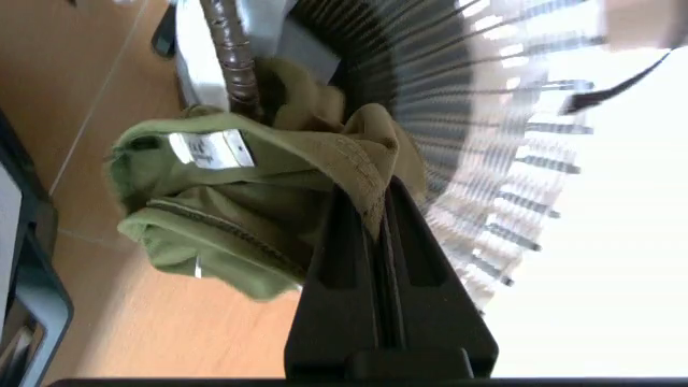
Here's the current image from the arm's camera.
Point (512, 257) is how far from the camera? Approx. 34.5 centimeters.
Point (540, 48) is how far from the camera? Approx. 34.4 centimeters.
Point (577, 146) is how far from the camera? Approx. 31.8 centimeters.
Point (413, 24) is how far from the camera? Approx. 44.6 centimeters.
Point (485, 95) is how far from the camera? Approx. 39.3 centimeters.
